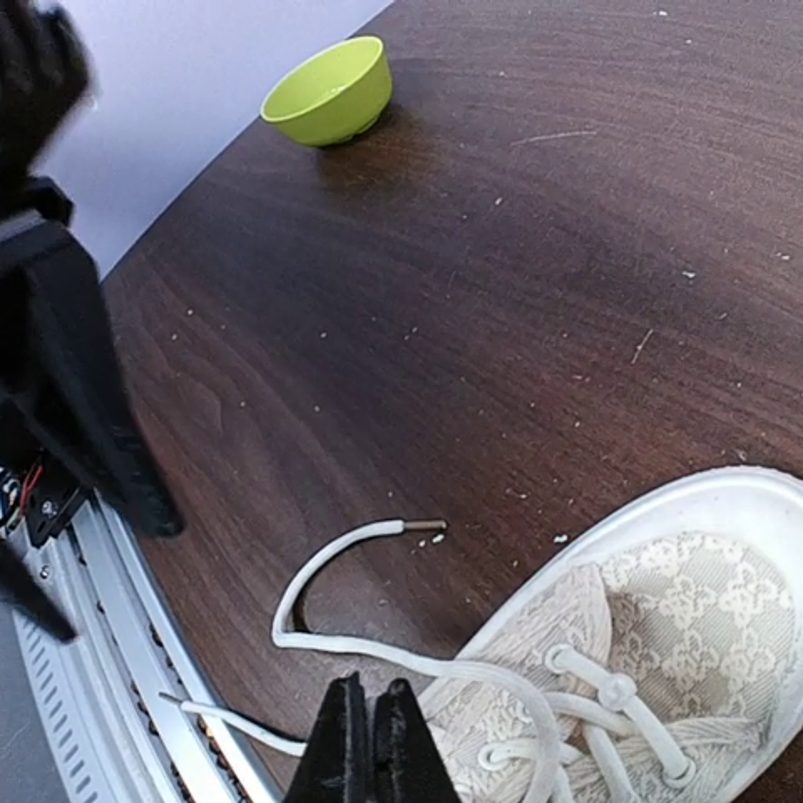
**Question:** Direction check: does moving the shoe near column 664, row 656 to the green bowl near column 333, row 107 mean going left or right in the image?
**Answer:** left

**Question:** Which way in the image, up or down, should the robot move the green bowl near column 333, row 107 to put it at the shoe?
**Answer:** down

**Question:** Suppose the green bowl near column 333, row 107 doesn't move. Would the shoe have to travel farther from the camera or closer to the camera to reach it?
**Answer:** farther

